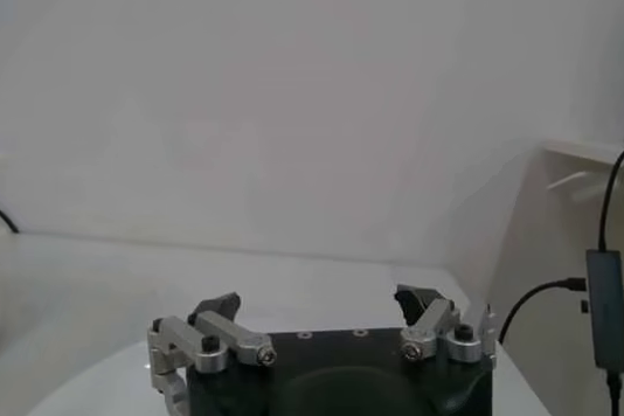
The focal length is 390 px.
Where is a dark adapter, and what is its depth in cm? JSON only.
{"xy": [603, 261], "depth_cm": 39.0}
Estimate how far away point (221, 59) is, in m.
0.554
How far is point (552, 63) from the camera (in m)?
0.531
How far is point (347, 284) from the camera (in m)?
0.549
